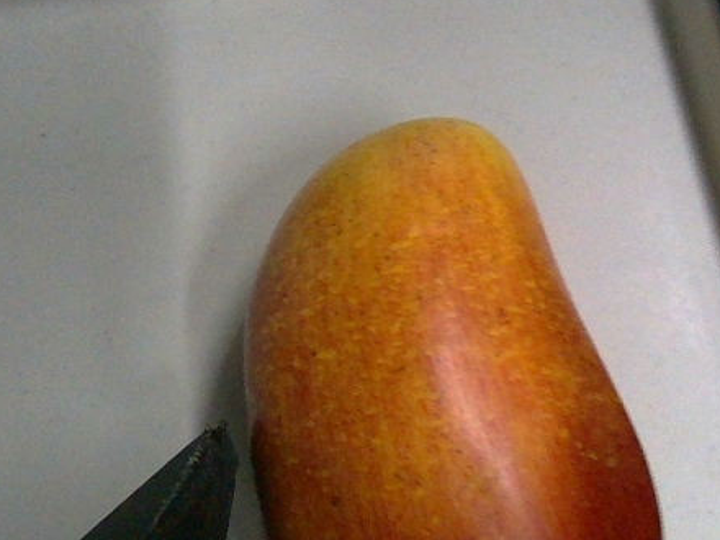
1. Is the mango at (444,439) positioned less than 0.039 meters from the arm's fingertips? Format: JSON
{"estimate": true}
